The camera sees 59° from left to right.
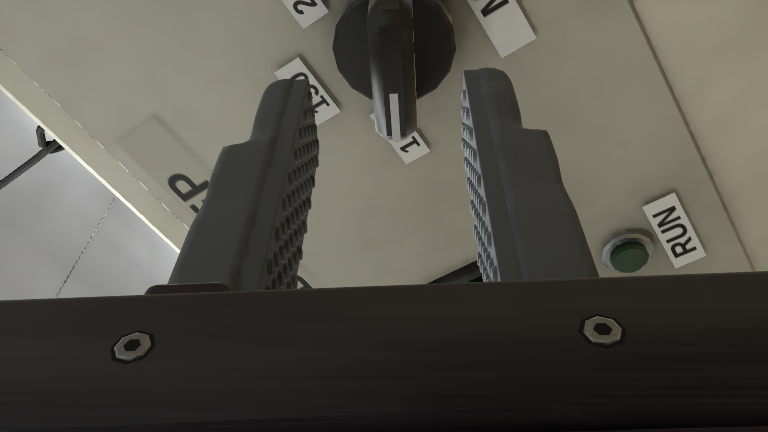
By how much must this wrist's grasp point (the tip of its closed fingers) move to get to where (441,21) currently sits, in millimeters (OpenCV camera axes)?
(14, -27, 18)

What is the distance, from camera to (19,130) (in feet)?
11.654

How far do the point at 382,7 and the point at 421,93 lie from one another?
3.7cm

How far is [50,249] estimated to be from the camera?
337.8 centimetres

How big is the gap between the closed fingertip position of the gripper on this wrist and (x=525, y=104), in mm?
61

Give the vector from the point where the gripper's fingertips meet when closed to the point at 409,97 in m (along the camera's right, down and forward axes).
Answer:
(0.005, -0.005, 0.010)

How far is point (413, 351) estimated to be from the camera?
7.1cm

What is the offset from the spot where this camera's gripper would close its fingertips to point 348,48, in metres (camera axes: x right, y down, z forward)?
(-0.011, -0.021, 0.023)

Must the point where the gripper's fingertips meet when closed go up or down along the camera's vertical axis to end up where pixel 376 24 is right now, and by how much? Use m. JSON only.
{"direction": "up", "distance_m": 0.020}

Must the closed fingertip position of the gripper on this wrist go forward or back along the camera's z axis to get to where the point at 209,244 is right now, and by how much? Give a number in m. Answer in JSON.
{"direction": "back", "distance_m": 0.054}

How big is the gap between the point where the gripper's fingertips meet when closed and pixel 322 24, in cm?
4.6

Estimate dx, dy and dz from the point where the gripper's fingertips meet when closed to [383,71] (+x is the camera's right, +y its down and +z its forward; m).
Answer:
(-0.001, -0.011, 0.005)

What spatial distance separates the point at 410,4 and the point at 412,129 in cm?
3.1

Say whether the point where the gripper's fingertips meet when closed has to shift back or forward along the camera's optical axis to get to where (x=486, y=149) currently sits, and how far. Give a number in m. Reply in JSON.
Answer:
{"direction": "back", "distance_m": 0.036}

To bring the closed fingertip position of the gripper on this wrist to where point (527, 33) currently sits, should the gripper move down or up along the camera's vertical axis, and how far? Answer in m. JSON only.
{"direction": "up", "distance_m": 0.026}

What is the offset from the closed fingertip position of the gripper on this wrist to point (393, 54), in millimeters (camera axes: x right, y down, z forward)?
(1, -14, 2)

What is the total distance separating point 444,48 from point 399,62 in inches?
0.98

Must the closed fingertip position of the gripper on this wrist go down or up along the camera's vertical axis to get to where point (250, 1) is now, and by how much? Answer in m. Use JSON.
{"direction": "up", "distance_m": 0.035}

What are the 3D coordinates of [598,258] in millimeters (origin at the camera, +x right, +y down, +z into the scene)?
(76, 15, 241)

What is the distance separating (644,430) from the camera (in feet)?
0.205
